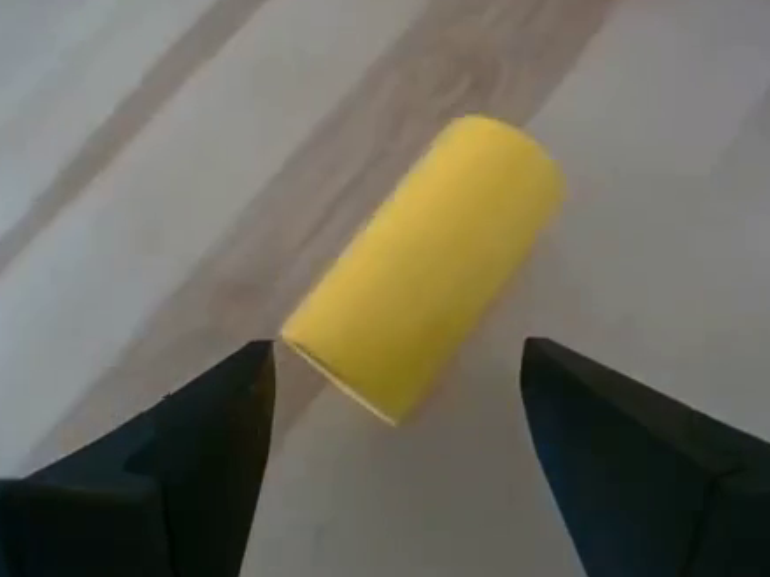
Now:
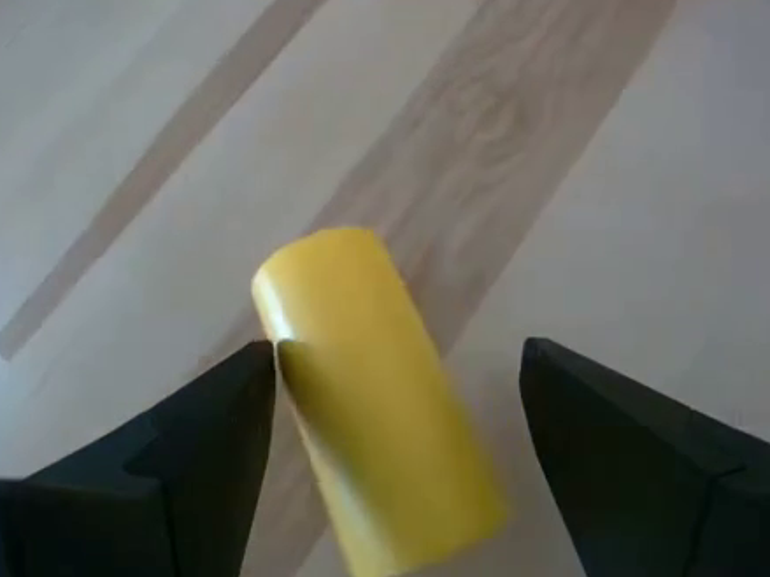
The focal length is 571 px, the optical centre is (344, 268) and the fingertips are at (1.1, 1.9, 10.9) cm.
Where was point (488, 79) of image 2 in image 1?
[448, 48]
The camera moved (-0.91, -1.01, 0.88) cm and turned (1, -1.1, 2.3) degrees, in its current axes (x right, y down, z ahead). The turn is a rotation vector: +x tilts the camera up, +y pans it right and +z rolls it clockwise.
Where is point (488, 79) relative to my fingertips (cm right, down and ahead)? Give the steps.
Same point in image 1: (448, 48)
Lens distortion: small
Corrected for the turn = (448, 48) rotated by (-1, 1.1, -2.3) degrees = (450, 54)
Parallax in x = 450 − 488 = -38 px
Pixels from centre = 450 − 344 = 106 px
Depth = (focal length × move right − pixels from centre × move ahead) ÷ parallax = (571 × (-0.91) − 106 × 0.88) ÷ (-38) = (-519.61 − 93.28) ÷ (-38) = -612.89 ÷ (-38) = 16.1 cm
Right of the camera = (x − centre x) × depth ÷ focal length = (488 − 344) × 16.1 ÷ 571 = 4.1 cm
Down from the camera = (y − centre y) × depth ÷ focal length = (79 − 268) × 16.1 ÷ 571 = -5.3 cm
Offset = (right, down, depth) − fingertips = (4.1, -5.3, 16.1) − (1.1, 1.9, 10.9) = (3.0, -7.2, 5.2) cm
Between the fingers? no
